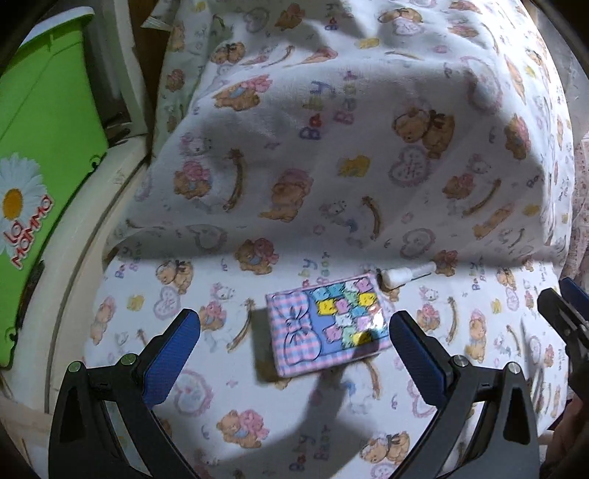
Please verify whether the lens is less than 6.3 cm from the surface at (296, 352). nope
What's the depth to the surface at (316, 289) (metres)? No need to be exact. Somewhere near 0.14 m.
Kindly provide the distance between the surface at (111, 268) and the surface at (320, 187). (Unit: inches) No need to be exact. 8 in or so.
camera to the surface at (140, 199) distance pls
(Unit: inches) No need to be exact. Estimated at 5 in.
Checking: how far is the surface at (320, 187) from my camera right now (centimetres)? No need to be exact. Maybe 13 cm.
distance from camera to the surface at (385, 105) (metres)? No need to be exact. Depth: 0.08 m.
